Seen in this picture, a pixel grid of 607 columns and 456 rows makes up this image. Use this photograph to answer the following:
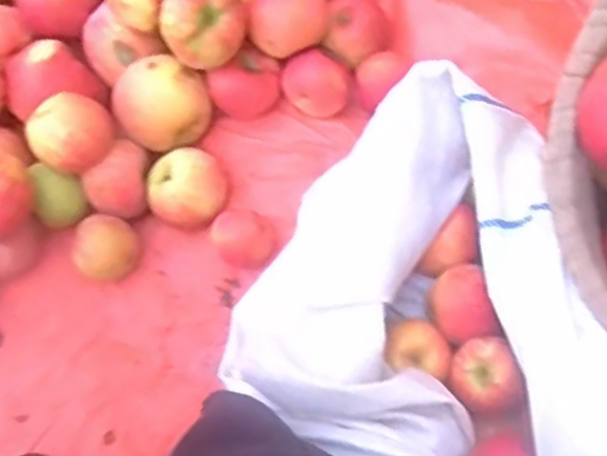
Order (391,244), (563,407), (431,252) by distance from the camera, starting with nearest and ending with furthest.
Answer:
(563,407) < (391,244) < (431,252)

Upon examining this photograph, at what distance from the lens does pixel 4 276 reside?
746mm

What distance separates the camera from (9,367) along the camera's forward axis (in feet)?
2.39

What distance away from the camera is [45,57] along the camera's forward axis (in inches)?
29.77

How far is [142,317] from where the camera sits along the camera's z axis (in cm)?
73.9

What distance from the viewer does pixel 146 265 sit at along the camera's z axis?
0.75 meters

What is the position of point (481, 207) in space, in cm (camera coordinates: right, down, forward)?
(14.3, -1.6, 59.4)

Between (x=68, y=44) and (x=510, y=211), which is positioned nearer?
(x=510, y=211)

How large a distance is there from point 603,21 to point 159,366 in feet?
1.61

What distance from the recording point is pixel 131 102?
2.367ft

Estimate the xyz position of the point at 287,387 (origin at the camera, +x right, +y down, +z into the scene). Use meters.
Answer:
(-0.011, 0.113, 0.521)

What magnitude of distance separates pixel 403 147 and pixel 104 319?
345 mm

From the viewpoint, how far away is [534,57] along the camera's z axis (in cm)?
71.1

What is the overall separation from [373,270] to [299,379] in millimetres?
107

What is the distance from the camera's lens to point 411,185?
23.56 inches

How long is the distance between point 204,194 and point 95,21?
0.20 metres

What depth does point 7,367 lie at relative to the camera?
0.73 meters

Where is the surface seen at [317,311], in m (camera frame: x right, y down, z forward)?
(0.011, 0.064, 0.561)

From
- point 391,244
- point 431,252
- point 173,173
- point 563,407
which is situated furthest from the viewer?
point 173,173

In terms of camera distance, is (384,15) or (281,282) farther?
(384,15)

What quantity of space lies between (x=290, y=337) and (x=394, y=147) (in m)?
0.18

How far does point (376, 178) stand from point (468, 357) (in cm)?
16.3

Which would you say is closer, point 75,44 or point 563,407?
point 563,407
